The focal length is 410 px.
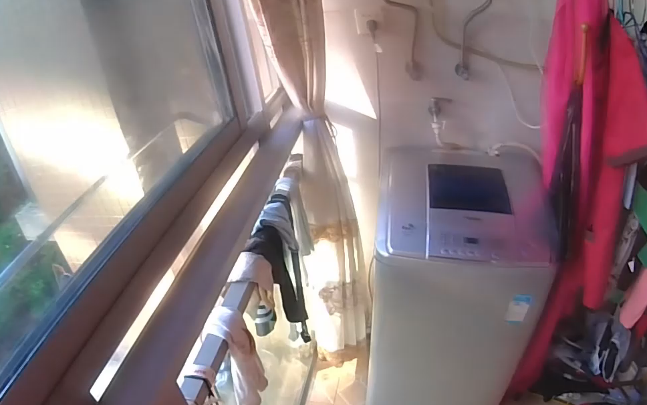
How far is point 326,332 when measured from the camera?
4.714 feet

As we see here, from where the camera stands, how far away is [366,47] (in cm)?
118.1

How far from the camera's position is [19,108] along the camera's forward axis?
1.279 m

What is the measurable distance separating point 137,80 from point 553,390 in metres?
1.879

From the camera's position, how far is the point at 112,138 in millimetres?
1326

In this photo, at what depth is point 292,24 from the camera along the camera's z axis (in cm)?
91.7

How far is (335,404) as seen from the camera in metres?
1.436

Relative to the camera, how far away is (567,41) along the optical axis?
79.1 cm

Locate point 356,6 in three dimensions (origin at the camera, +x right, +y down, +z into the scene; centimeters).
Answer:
(12.7, -58.0, 113.0)

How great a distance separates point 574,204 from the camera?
0.847m

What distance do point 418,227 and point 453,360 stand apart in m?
0.445

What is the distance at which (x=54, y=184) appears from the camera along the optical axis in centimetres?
139.3

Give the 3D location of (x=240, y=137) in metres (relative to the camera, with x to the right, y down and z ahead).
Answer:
(-0.180, -0.147, 0.902)

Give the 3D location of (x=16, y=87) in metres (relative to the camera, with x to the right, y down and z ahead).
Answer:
(-1.142, -0.499, 1.224)
